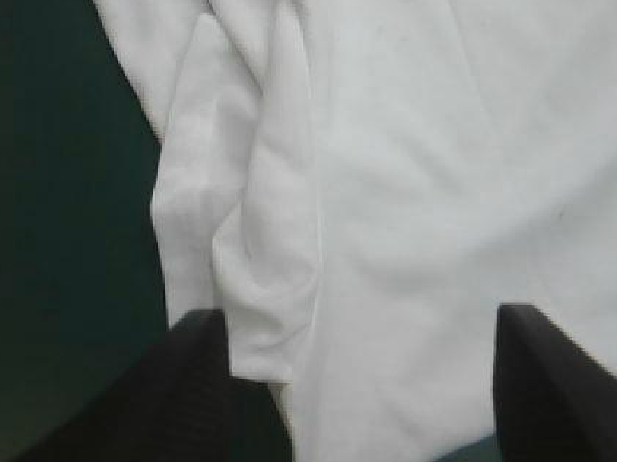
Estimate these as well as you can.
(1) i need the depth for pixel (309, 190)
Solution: approximately 31.6 cm
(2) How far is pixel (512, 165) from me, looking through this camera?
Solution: approximately 33.3 cm
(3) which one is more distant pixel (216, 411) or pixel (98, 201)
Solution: pixel (98, 201)
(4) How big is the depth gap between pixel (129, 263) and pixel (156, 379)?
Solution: approximately 23.1 cm
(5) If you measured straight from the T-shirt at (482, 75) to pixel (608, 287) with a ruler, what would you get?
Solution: approximately 11.6 cm
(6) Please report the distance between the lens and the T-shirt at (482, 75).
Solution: approximately 34.1 cm
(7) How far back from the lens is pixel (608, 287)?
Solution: approximately 32.5 cm
